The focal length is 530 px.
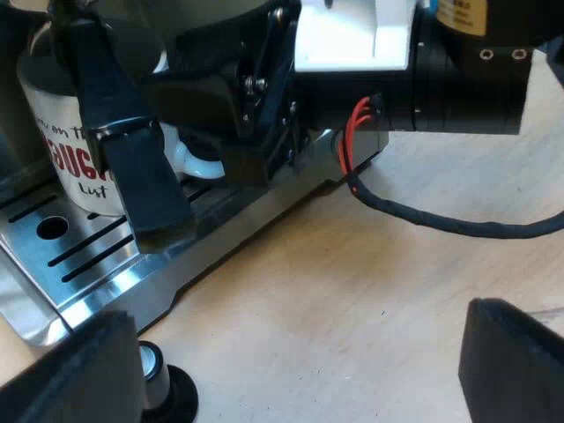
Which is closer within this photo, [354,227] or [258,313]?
[258,313]

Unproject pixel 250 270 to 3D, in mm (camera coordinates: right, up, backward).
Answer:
(-28, -34, -393)

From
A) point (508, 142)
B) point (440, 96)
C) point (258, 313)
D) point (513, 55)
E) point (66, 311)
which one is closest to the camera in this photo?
point (513, 55)

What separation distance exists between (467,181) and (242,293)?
0.22m

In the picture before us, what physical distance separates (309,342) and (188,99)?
183 mm

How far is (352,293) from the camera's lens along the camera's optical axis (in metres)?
0.39

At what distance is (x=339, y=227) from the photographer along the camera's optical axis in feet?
1.39

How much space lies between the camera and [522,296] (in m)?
0.39

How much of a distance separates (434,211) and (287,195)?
129 mm

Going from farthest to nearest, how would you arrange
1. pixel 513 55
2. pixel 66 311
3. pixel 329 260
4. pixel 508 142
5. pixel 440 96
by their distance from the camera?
pixel 508 142
pixel 329 260
pixel 66 311
pixel 440 96
pixel 513 55

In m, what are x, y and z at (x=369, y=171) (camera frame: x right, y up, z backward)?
(0.070, 0.047, -0.467)

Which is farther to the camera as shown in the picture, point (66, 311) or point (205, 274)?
point (205, 274)

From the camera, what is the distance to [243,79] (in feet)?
0.79

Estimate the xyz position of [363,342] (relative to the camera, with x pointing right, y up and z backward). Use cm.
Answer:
(5.0, -7.9, -36.1)

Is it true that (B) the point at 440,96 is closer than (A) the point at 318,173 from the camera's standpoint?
Yes

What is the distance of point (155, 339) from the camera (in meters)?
0.35

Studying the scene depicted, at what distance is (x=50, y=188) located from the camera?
1.183 feet

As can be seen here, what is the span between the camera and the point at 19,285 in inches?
12.40

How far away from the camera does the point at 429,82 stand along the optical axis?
23.9cm

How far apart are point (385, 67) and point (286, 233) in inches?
7.92

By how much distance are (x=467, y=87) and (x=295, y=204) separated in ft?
0.71

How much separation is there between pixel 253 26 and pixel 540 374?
229 millimetres

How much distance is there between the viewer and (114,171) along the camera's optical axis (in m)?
0.19
